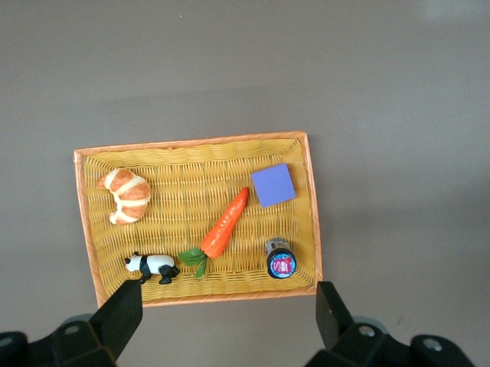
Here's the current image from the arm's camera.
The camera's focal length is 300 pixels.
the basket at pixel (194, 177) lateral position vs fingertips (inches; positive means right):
-3.5
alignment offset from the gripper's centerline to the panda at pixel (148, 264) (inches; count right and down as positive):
[-6.6, 4.3]
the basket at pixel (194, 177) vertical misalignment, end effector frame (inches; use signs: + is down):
-1.7
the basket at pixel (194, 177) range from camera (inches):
21.9
